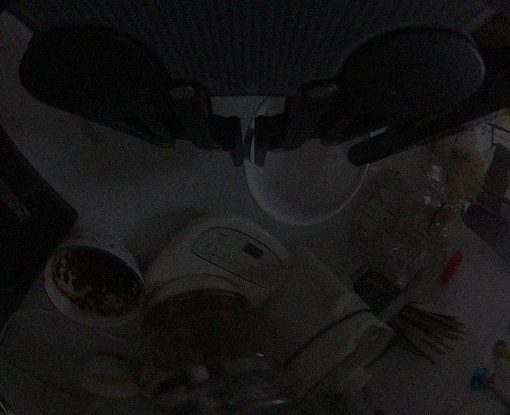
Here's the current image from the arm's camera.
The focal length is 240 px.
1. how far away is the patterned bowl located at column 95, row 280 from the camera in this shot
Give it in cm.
~24.2 cm
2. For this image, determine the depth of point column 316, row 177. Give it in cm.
~19.5 cm
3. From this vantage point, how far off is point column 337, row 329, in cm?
~26.4 cm
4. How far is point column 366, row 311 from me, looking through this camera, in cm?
~29.1 cm
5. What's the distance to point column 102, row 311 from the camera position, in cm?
~23.0 cm
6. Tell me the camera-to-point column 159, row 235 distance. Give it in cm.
~27.0 cm
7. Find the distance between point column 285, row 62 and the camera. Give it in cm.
~4.7 cm
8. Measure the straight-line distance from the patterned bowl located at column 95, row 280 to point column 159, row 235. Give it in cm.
~11.0 cm
